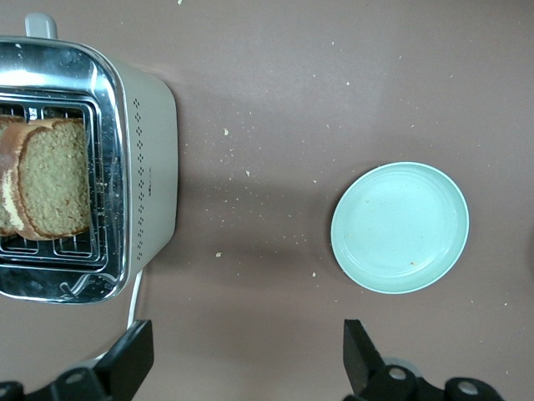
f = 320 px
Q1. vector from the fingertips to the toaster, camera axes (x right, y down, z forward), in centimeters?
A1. (-17.2, -16.9, 10.6)

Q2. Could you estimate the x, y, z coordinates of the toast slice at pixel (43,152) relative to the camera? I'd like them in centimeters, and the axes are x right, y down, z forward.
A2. (-18.4, -4.2, 26.1)

